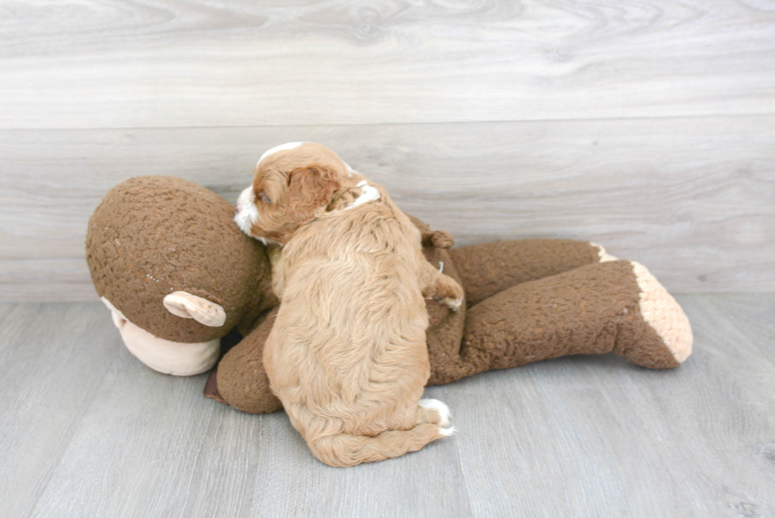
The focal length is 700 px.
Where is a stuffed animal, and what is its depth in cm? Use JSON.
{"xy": [228, 285], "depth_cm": 52.5}
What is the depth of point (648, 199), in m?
0.647
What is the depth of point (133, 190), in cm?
52.7
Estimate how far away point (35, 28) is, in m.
0.569
